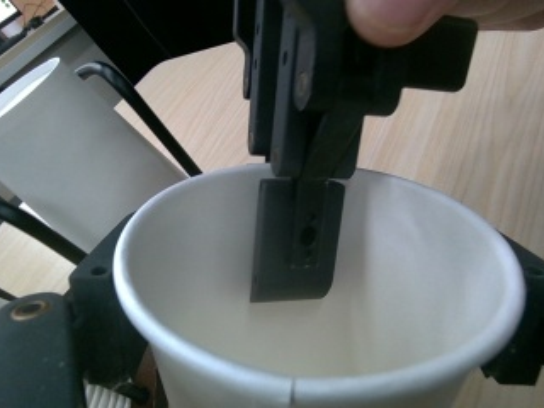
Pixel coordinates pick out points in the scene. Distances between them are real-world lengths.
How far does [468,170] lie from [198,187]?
0.172m

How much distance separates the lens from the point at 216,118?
1.258 feet

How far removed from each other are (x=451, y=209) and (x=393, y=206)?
0.042ft

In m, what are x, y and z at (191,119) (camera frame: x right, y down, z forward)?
(-0.091, -0.094, 0.410)

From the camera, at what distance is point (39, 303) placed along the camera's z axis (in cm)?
6.3

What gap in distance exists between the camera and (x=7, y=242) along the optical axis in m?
0.417

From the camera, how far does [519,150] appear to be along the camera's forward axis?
0.198m

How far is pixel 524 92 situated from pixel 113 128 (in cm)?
23.0

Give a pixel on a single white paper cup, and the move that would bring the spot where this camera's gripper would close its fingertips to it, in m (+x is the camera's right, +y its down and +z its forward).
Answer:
[408,281], offset (0.027, 0.011, -0.025)

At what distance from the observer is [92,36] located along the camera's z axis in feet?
4.076

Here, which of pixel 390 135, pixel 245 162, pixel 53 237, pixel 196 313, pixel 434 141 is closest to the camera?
pixel 196 313

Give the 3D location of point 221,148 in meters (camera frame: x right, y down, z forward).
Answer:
(-0.046, -0.051, 0.338)

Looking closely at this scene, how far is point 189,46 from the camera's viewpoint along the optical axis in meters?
1.419

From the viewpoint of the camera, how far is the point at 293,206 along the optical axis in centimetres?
9.9

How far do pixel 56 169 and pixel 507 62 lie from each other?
27.3 centimetres

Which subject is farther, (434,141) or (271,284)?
(434,141)

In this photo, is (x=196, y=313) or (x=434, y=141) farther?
(x=434, y=141)

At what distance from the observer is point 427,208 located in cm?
8.5
